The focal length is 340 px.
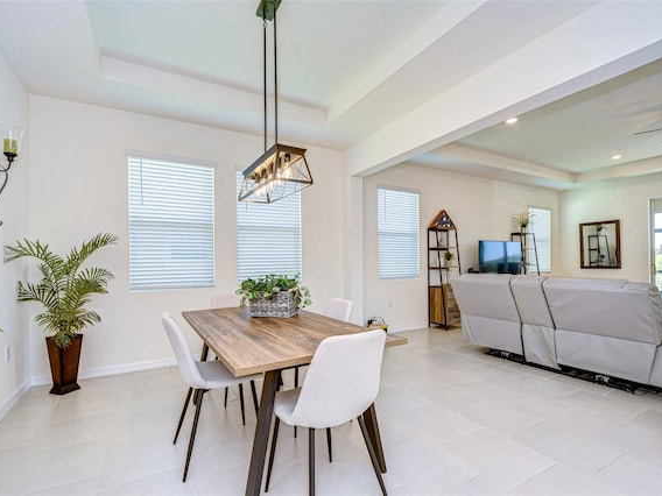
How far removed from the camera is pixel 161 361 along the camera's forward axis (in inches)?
151

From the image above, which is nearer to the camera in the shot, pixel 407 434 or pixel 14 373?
pixel 407 434

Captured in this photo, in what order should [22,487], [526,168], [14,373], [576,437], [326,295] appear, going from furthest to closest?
[526,168], [326,295], [14,373], [576,437], [22,487]

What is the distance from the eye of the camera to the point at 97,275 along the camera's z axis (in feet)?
11.4

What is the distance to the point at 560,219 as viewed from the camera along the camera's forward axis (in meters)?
8.16

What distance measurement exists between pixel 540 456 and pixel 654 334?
1608mm

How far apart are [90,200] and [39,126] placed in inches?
31.8

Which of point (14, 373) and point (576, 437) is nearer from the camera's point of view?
point (576, 437)

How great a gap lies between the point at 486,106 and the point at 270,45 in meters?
1.83

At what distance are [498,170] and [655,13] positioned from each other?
14.3 ft

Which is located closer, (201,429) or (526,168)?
(201,429)

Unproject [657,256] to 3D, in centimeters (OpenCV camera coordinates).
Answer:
(603, 16, 638)

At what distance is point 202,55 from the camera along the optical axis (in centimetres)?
297

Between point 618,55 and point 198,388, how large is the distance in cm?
316

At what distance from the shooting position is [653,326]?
108 inches

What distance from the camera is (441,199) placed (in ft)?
20.3

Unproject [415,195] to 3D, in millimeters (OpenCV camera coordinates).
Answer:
(1444, -906, 5896)

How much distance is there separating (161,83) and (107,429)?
9.68 ft

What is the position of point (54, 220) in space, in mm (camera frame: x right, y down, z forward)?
(-2746, -272, 3411)

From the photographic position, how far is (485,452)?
2136mm

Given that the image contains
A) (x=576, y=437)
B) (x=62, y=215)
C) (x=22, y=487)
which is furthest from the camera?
(x=62, y=215)

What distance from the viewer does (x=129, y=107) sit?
11.9ft

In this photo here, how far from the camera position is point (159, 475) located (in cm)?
193
